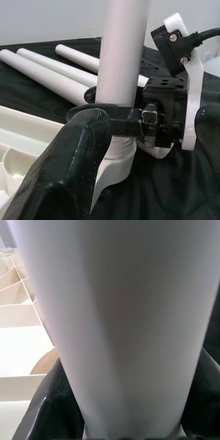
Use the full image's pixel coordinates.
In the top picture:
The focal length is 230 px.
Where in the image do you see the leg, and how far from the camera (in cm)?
[123, 41], 18.9 cm

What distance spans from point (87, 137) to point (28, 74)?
37.8 centimetres

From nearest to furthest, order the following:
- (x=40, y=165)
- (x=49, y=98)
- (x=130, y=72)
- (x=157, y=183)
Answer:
(x=40, y=165) < (x=130, y=72) < (x=157, y=183) < (x=49, y=98)

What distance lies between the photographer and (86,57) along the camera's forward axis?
0.54 metres

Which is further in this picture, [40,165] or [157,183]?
[157,183]

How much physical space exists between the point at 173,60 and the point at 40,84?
0.985ft

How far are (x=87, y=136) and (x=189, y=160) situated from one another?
0.874ft

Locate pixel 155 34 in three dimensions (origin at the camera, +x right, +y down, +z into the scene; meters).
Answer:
(0.039, -0.064, 0.191)

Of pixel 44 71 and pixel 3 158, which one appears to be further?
pixel 44 71

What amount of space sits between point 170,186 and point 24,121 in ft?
0.61

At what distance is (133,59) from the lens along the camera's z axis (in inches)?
7.63

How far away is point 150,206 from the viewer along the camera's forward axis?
250 millimetres

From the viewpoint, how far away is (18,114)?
267 mm

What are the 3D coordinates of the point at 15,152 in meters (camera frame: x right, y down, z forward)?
(-0.085, 0.038, 0.219)

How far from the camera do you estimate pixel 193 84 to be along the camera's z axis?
18.8 cm

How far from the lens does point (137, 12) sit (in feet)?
0.60

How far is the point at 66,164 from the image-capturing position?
0.208ft

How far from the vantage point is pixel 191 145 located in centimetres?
19.8
